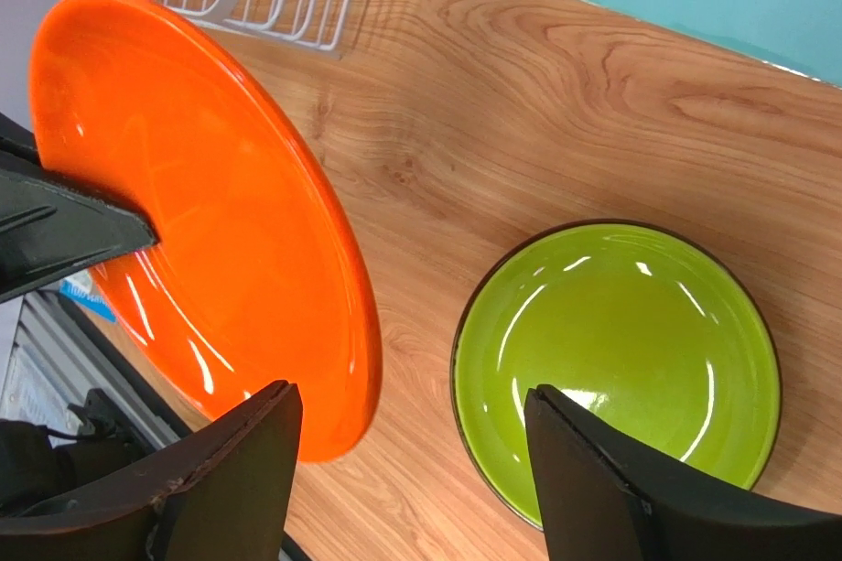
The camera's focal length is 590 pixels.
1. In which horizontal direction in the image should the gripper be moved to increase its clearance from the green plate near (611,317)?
left
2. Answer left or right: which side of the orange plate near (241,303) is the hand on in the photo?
right
